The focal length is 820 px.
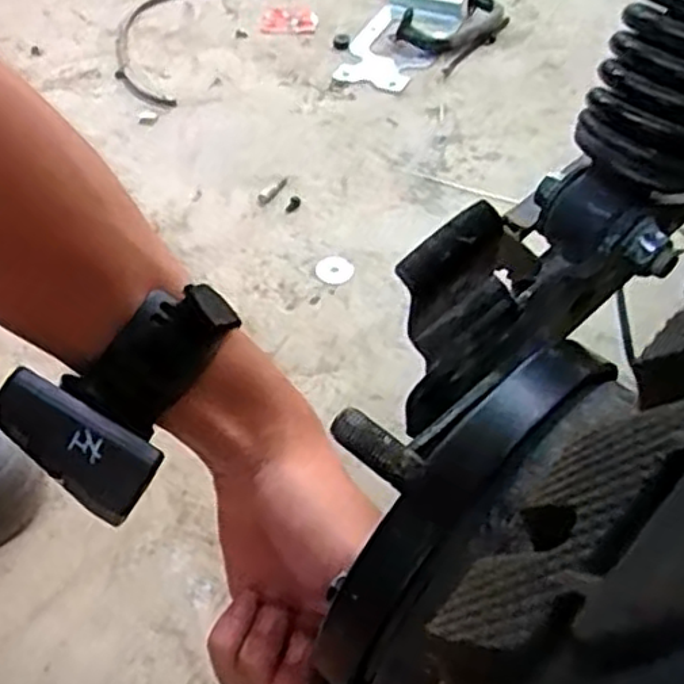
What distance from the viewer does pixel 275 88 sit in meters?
0.87

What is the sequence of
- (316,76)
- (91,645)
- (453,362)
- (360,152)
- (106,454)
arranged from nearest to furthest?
(453,362), (106,454), (91,645), (360,152), (316,76)

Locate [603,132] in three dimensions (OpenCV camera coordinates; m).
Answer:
(0.078, -0.063, 0.252)

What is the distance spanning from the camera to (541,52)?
0.96 m

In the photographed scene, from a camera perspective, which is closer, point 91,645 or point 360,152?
point 91,645

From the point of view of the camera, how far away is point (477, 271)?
247mm

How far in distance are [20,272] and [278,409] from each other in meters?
0.12

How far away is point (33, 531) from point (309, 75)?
60.2 cm

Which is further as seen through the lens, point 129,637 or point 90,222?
point 129,637

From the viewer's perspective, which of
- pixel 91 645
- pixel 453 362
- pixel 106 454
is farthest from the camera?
pixel 91 645

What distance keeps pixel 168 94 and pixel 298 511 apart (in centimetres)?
64.9

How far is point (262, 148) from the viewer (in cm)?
79.4

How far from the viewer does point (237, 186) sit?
0.75 metres

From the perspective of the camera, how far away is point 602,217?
0.27m

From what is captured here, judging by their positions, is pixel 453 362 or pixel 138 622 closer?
pixel 453 362

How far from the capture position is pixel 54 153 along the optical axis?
31.0cm

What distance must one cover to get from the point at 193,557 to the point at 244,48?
0.65m

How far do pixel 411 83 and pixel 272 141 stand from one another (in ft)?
0.61

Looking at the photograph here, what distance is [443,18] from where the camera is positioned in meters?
0.98

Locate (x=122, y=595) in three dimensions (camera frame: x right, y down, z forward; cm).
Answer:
(-12.3, 14.2, 45.4)

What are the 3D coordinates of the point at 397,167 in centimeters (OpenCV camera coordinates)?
(5.2, -16.6, 78.3)

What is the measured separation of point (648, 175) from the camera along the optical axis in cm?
25.0

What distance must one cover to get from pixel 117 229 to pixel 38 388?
71 mm
